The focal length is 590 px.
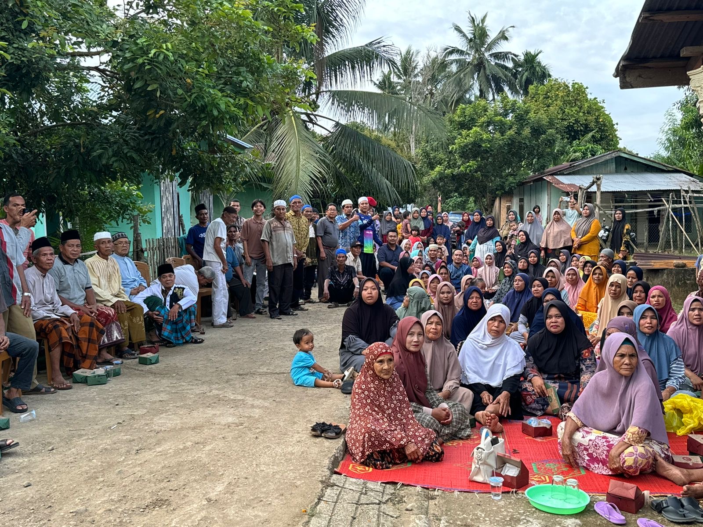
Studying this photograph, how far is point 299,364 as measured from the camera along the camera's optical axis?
5648 millimetres

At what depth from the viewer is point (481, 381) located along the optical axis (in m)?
5.11

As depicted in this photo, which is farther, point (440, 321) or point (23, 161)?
point (23, 161)

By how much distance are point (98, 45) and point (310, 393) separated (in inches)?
148

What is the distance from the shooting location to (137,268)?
7488mm

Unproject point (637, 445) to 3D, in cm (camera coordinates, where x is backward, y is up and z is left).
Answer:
(-383, -118, -186)

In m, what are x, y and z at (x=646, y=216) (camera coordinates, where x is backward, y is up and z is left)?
(-18.50, 1.47, -9.26)

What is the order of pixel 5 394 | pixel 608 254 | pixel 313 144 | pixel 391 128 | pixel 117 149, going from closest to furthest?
pixel 5 394, pixel 117 149, pixel 608 254, pixel 313 144, pixel 391 128

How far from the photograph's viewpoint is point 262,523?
305 centimetres

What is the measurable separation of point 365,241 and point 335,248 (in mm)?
613

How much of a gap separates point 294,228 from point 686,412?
644 cm

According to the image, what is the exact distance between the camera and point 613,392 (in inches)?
162

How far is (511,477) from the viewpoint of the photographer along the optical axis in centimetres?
369

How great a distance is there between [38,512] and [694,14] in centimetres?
568

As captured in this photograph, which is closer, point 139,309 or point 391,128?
point 139,309

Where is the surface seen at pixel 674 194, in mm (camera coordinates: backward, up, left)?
(-17594, 2063, -9622)

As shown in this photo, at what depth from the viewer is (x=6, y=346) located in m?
4.48

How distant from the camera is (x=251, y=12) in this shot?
602cm

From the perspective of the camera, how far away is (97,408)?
4.82 meters

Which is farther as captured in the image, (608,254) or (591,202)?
(591,202)

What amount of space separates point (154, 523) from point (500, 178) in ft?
69.2

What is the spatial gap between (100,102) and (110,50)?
1.47 meters

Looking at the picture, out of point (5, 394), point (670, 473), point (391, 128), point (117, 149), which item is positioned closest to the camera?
point (670, 473)
